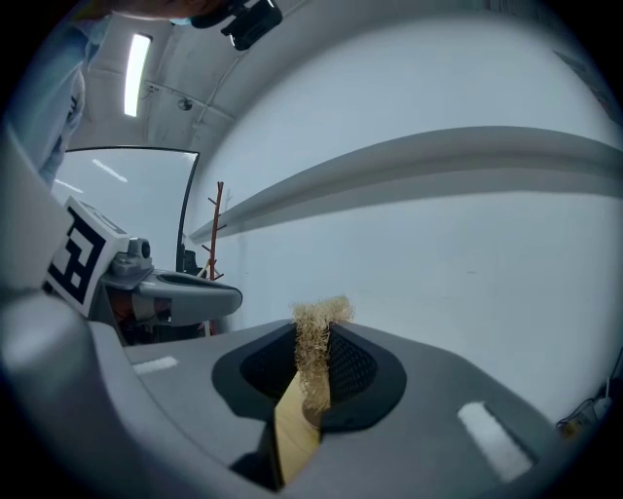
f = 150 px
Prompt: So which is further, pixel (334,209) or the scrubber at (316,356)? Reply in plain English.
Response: Farther: pixel (334,209)

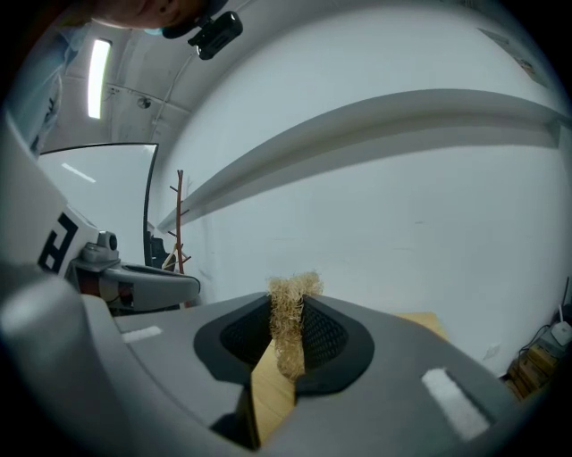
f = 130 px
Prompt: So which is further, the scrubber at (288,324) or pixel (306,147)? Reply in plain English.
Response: Farther: pixel (306,147)

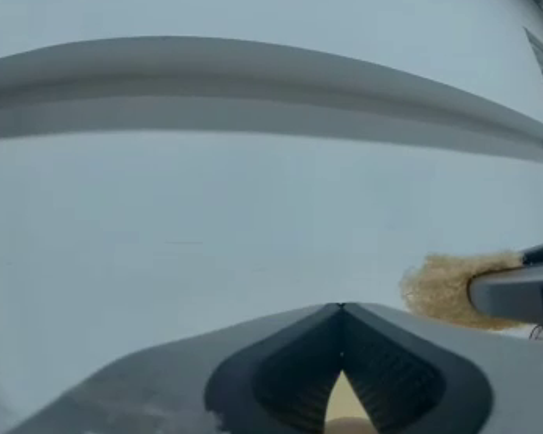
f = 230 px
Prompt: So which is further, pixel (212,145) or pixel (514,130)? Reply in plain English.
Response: Farther: pixel (514,130)

